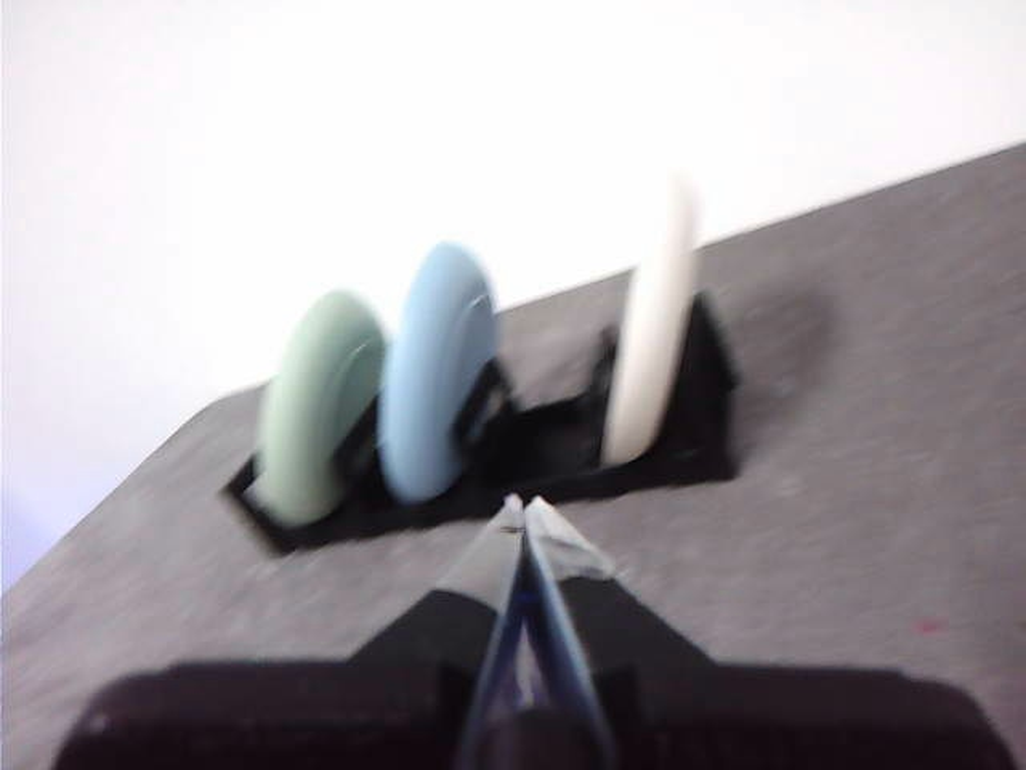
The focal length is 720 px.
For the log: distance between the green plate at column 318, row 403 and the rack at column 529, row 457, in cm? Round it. 17 cm.
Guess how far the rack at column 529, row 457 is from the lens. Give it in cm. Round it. 57 cm.
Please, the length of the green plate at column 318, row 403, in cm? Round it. 19 cm.
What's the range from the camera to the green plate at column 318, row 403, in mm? 521 mm.
